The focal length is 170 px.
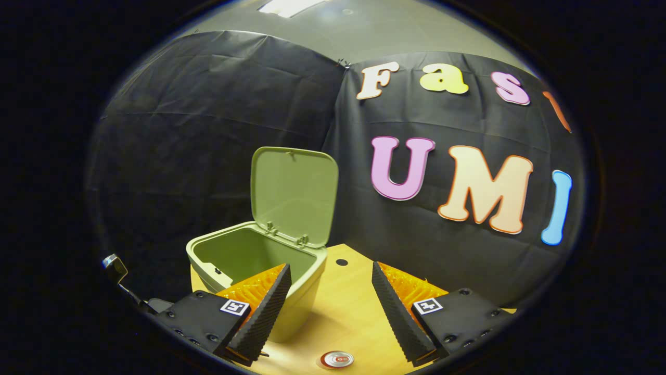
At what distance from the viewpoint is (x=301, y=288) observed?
8.21 inches

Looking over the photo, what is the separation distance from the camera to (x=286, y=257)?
325 millimetres

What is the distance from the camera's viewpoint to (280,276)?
0.390 ft

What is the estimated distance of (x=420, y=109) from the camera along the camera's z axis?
552 mm

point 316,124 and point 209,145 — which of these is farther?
point 316,124

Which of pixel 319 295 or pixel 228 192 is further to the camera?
pixel 228 192

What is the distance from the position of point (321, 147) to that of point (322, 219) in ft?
2.79

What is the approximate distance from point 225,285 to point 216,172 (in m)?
0.72

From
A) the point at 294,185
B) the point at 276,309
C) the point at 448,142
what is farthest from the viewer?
the point at 448,142

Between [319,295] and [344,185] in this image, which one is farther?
[344,185]

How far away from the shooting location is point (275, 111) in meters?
0.73

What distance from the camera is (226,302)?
64 mm

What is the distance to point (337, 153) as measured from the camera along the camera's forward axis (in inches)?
39.09

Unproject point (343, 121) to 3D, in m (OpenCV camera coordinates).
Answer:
(0.098, -0.586, 0.952)

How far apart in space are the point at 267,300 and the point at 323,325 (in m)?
0.41

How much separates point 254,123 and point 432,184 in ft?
2.80

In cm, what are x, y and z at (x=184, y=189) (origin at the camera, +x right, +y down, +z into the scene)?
(-67.1, -8.0, 58.4)

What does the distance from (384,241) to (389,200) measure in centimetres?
21.9

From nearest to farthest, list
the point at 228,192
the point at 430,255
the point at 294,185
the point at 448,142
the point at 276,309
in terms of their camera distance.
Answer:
the point at 276,309, the point at 294,185, the point at 448,142, the point at 430,255, the point at 228,192

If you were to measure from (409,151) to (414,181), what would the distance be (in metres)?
0.15

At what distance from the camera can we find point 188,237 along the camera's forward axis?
658mm

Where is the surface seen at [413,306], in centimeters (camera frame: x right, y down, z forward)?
(4.6, 6.1, 6.6)

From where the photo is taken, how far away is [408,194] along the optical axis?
643mm
